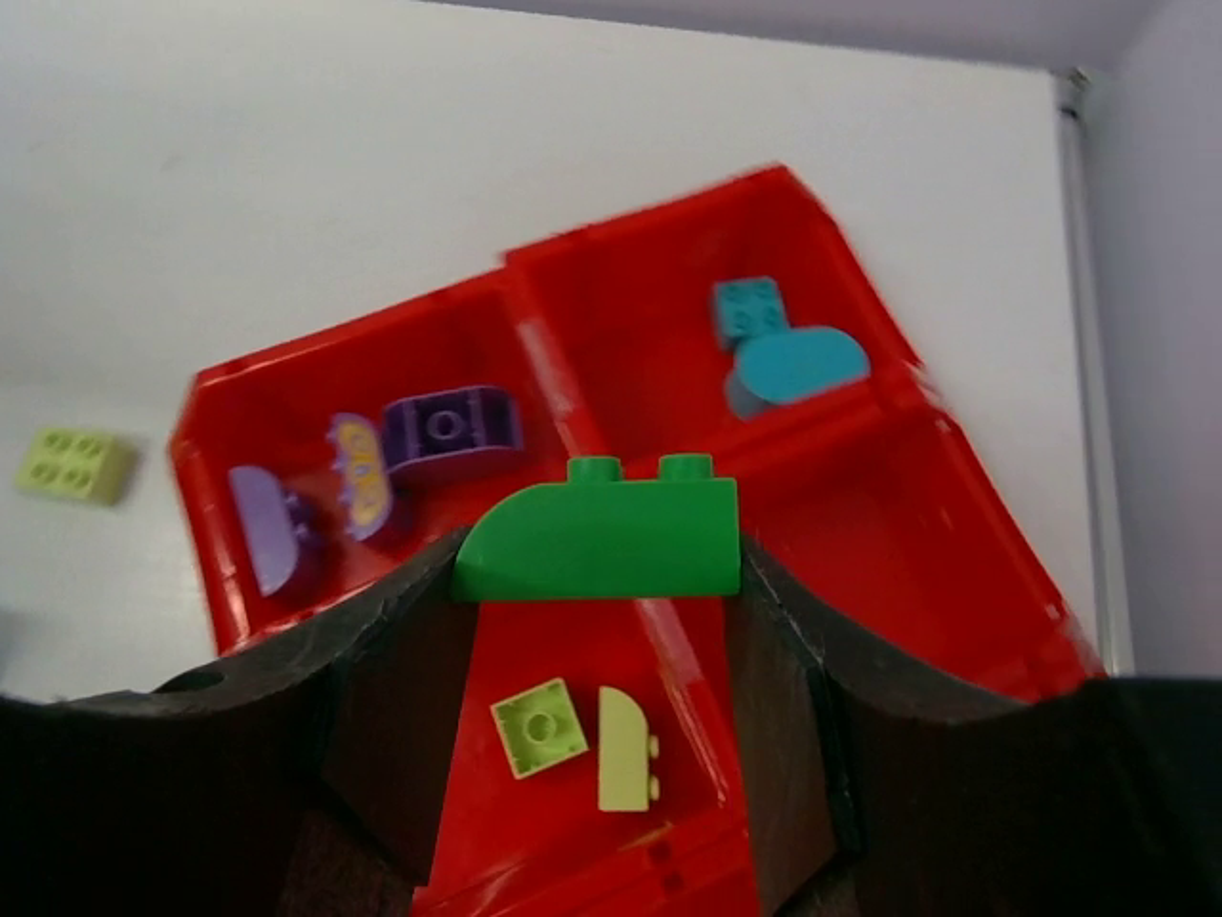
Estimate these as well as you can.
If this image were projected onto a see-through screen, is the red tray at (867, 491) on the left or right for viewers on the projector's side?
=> Right
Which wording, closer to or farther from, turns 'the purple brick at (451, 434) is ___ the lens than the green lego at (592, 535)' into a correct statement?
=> Farther from
